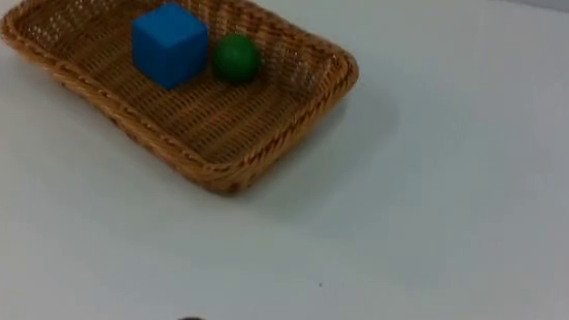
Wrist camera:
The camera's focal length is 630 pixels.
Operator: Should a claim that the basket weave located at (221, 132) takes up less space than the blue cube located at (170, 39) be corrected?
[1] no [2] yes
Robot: 2
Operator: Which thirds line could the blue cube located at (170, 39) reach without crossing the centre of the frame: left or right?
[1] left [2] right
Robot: 1
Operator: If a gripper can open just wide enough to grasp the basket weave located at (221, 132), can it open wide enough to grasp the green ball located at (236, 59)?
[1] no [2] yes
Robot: 2
